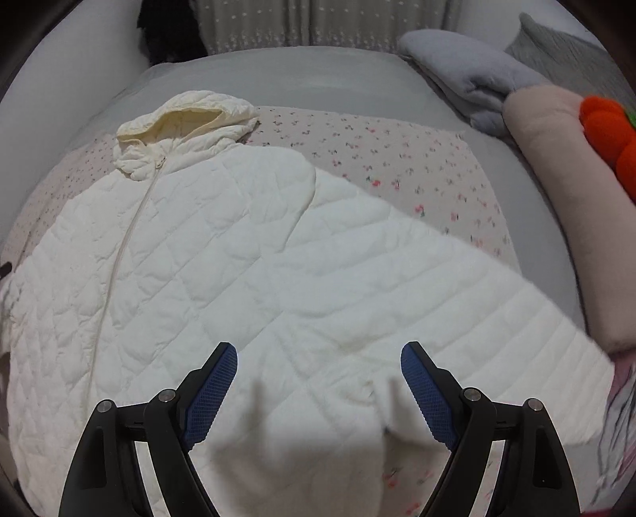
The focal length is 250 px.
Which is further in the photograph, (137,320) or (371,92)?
(371,92)

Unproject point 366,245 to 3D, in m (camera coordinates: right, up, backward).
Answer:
(0.037, 0.025, -0.187)

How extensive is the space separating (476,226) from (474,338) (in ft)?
0.440

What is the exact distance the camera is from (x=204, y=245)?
17.9 cm

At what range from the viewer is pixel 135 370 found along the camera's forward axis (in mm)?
132

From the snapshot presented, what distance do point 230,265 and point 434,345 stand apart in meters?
0.161

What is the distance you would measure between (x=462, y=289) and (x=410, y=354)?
0.133 meters

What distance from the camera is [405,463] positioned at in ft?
0.389

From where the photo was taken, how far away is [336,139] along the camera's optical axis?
29.9 centimetres

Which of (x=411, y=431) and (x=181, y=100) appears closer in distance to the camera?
(x=411, y=431)

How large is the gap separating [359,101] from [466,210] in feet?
1.026

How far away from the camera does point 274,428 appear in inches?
4.82

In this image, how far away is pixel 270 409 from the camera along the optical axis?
0.128 m

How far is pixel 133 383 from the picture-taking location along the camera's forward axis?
0.419 ft

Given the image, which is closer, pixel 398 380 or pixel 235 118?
pixel 398 380

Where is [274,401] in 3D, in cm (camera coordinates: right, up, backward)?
(-2.6, -7.4, -13.0)

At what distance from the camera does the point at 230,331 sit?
15.1 centimetres
